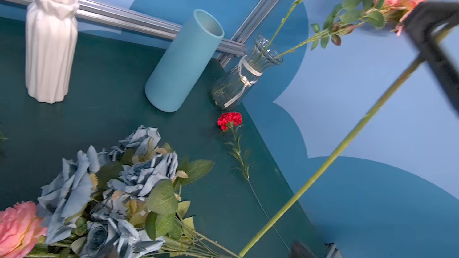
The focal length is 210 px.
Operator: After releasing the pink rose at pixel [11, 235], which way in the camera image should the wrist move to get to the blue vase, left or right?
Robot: right
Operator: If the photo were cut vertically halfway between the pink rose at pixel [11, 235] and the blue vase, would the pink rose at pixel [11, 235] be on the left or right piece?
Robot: left
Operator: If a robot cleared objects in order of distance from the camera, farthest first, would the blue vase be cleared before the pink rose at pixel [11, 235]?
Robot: yes
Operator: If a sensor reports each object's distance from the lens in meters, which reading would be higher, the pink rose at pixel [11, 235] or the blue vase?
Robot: the blue vase
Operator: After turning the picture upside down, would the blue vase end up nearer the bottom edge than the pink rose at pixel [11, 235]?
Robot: yes
